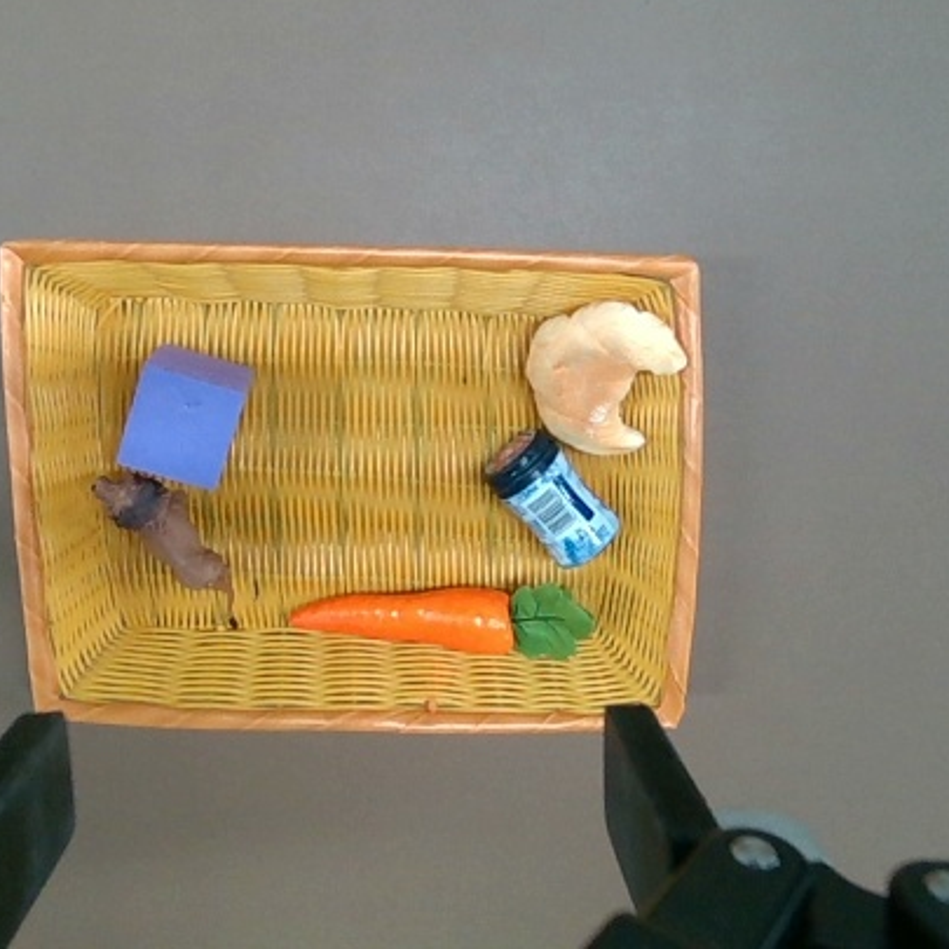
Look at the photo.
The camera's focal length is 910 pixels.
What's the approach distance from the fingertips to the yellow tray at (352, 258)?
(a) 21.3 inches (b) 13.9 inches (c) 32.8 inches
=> (b)
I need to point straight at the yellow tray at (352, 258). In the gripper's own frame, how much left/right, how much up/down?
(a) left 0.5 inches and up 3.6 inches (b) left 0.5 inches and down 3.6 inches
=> (a)
